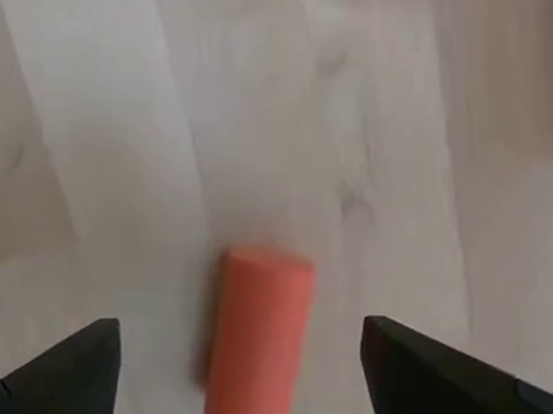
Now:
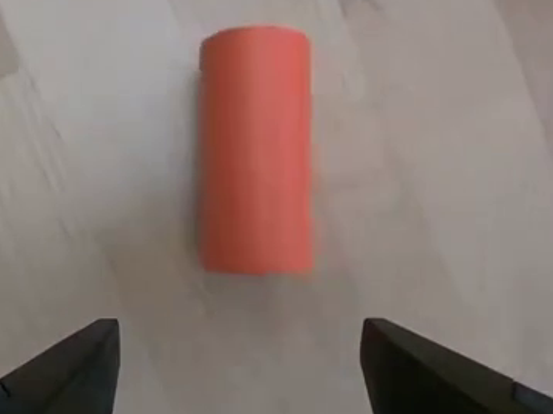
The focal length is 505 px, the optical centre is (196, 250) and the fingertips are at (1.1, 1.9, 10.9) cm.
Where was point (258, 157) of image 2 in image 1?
[263, 367]
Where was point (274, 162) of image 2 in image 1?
[274, 372]
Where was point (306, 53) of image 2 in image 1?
[310, 287]
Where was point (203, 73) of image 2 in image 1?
[222, 273]
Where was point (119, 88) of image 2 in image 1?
[150, 270]
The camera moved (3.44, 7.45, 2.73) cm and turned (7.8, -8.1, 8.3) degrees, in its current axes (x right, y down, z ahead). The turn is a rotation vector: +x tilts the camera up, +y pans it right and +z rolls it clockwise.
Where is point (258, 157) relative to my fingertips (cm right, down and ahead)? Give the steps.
Same point in image 1: (263, 367)
Lens distortion: small
With the camera's turn undone = (263, 367) rotated by (-7.8, 8.1, -8.3) degrees = (365, 430)
Shift in y = 430 − 157 = 273 px
Pixels from centre = 430 − 250 = 180 px
Depth = (focal length × move down − pixels from centre × move ahead) ÷ shift = (505 × 7.45 − 180 × 2.73) ÷ 273 = (3762.25 − 491.4) ÷ 273 = 3270.85 ÷ 273 = 12.0 cm
Right of the camera = (x − centre x) × depth ÷ focal length = (258 − 196) × 12.0 ÷ 505 = 1.5 cm
Down from the camera = (y − centre y) × depth ÷ focal length = (157 − 250) × 12.0 ÷ 505 = -2.2 cm
From the fingertips = (right, down, depth) − fingertips = (1.5, -2.2, 12.0) − (1.1, 1.9, 10.9) = (0.4, -4.1, 1.1) cm
Between the fingers? no
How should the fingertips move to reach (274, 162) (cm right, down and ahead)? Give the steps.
Same point in image 1: (274, 372)
Lens distortion: small
With the camera's turn undone = (274, 372) rotated by (-7.8, 8.1, -8.3) degrees = (378, 434)
Shift in y = 434 − 162 = 272 px
Pixels from centre = 434 − 250 = 184 px
Depth = (focal length × move down − pixels from centre × move ahead) ÷ shift = (505 × 7.45 − 184 × 2.73) ÷ 272 = (3762.25 − 502.32) ÷ 272 = 3259.93 ÷ 272 = 12.0 cm
Right of the camera = (x − centre x) × depth ÷ focal length = (274 − 196) × 12.0 ÷ 505 = 1.9 cm
Down from the camera = (y − centre y) × depth ÷ focal length = (162 − 250) × 12.0 ÷ 505 = -2.1 cm
From the fingertips = (right, down, depth) − fingertips = (1.9, -2.1, 12.0) − (1.1, 1.9, 10.9) = (0.8, -4.0, 1.1) cm
Between the fingers? no
